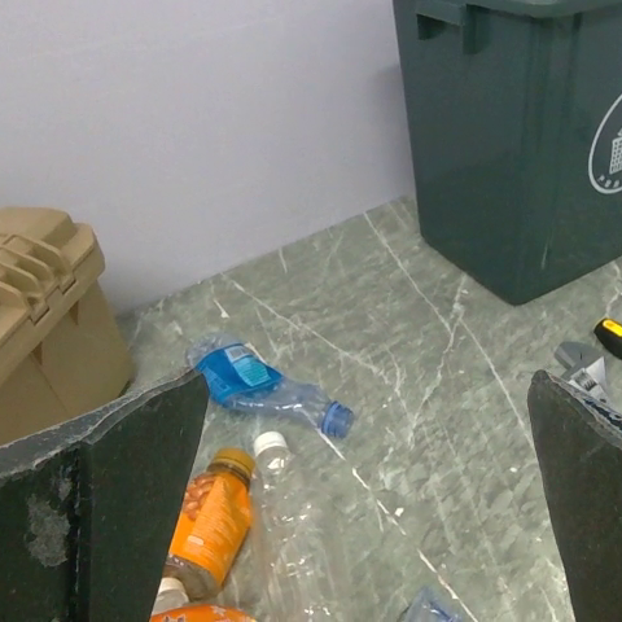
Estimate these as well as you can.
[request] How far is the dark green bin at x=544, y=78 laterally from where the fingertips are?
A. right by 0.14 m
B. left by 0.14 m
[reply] A
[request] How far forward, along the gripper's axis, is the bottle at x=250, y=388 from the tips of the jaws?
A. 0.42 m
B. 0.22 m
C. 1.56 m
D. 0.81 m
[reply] B
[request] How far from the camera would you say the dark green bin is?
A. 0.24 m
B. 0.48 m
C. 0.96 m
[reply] B
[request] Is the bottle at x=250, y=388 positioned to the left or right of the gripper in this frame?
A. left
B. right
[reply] A
